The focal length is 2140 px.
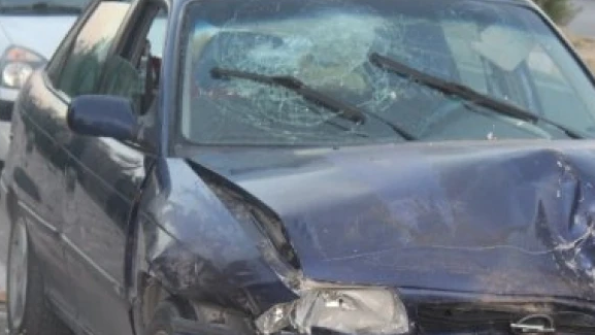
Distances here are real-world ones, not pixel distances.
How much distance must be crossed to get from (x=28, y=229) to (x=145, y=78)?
1.37 metres

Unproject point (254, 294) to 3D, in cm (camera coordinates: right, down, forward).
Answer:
(-11, 32, 532)

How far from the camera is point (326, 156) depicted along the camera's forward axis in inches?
239

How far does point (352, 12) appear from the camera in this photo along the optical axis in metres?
6.76

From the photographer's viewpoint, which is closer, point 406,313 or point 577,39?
point 406,313

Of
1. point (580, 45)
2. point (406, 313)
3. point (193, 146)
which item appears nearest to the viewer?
point (406, 313)

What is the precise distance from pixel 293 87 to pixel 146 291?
0.90 m

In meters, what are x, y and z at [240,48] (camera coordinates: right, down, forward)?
(-0.18, -0.37, 6.61)

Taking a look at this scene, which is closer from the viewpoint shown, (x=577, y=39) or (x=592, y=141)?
(x=592, y=141)

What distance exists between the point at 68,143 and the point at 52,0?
593 centimetres

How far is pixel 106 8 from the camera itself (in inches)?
306

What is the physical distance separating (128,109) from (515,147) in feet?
4.01

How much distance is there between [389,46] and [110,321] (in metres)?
1.21

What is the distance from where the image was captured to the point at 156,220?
19.4ft

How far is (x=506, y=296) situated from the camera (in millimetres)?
5249

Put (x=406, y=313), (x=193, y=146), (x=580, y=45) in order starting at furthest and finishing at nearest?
(x=580, y=45)
(x=193, y=146)
(x=406, y=313)

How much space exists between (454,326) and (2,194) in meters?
3.69

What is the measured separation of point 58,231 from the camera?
23.7 feet

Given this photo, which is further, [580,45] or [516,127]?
[580,45]

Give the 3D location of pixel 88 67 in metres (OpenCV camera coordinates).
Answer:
(-0.74, -0.35, 7.57)

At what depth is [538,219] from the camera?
17.9 feet

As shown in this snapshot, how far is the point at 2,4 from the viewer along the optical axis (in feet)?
42.3

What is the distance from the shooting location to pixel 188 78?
6.50 metres
